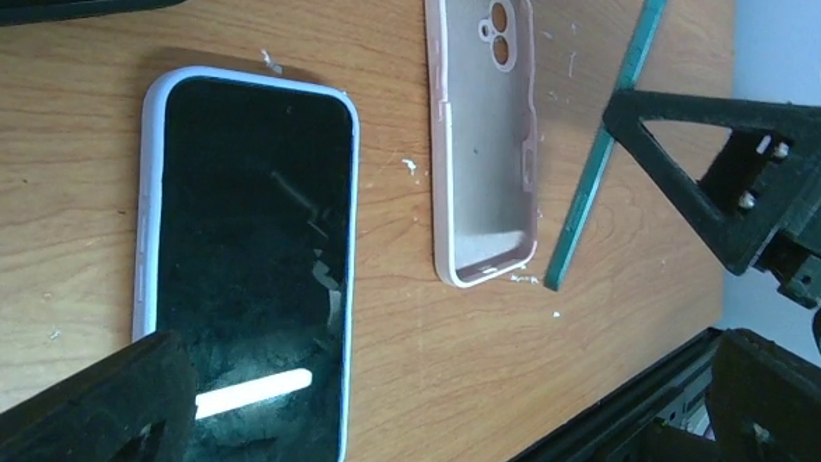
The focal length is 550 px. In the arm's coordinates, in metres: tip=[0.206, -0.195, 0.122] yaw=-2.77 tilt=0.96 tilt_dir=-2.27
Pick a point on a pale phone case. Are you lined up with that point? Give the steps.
Pale phone case: at (480, 76)
Spot straight below the gripper: (177, 277)
Gap right in the image ≈ 0.158 m
Gap up in the image ≈ 0.074 m
Image right, in the arm's axes = (cos(yaw), sin(yaw)) = (cos(-2.77), sin(-2.77)) = (-0.932, -0.363)
Image up, in the arm's axes = (-sin(yaw), cos(yaw)) = (0.363, -0.932)
Move = gap right * image right + gap up * image up = 0.158 * (-0.932, -0.363) + 0.074 * (0.363, -0.932) = (-0.120, -0.126) m
New position = tip + move = (0.206, -0.195) + (-0.120, -0.126) = (0.086, -0.321) m
Length of the move = sqrt((-0.120)^2 + (-0.126)^2) = 0.174 m
Lined up (within 0.02 m)? 0.174 >= 0.02, so no
